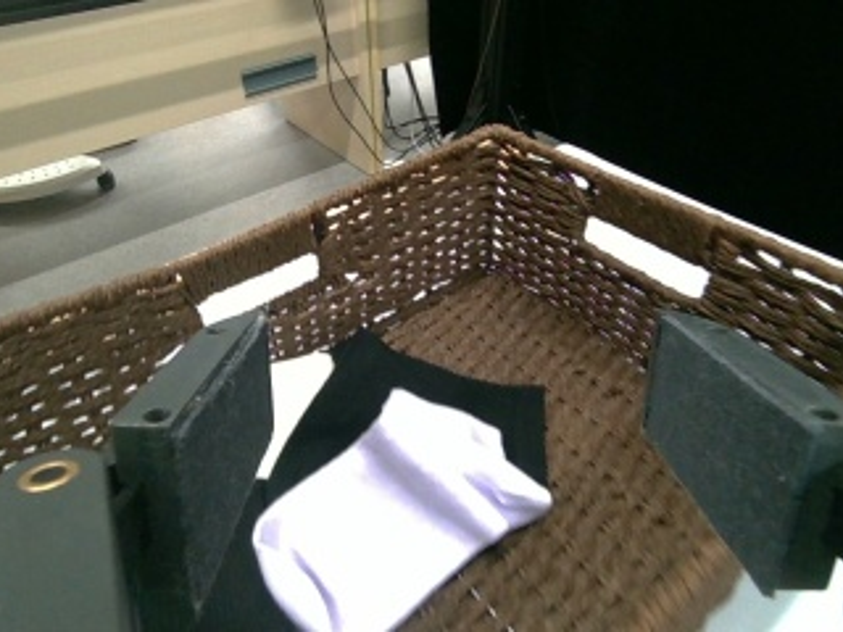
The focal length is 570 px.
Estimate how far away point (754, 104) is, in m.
1.132
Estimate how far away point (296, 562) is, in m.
0.259
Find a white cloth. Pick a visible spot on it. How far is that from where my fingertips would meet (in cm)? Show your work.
Where the fingertips would meet: pixel (449, 354), depth ≈ 11.4 cm
White cloth: pixel (370, 533), depth ≈ 27.5 cm
Ahead = object depth − fingertip depth = 27.5 − 11.4 = 16.1 cm
Right of the fingertips ≈ -2.5 cm
Down from the fingertips ≈ 9.7 cm
Distance = √(ahead² + right² + down²) = √(16.1² + (-2.5)² + 9.7²) = 19.0 cm
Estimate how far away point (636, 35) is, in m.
1.280
